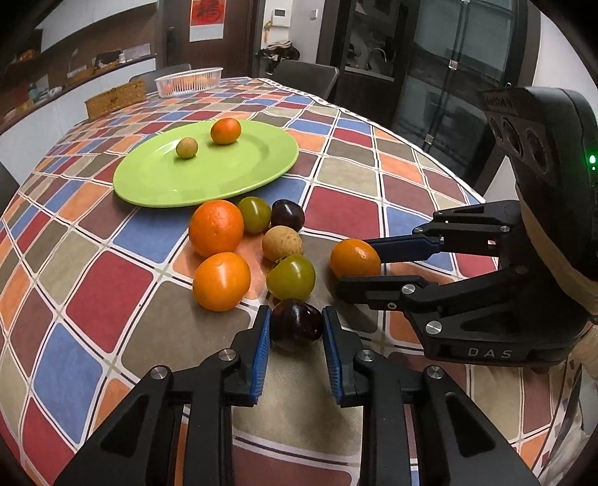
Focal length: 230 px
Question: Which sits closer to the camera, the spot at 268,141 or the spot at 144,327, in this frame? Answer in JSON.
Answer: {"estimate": "spot at 144,327"}

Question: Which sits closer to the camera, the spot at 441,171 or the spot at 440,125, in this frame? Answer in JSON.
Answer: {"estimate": "spot at 441,171"}

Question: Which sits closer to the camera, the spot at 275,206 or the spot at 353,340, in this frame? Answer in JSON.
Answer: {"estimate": "spot at 353,340"}

